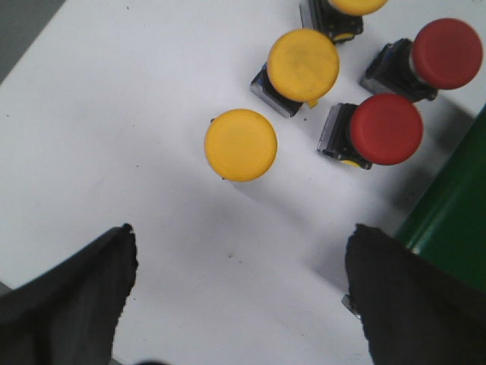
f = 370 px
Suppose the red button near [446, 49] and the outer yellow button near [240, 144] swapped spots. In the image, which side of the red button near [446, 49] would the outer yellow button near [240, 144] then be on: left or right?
right
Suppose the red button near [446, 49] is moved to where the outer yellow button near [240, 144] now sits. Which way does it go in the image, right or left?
left
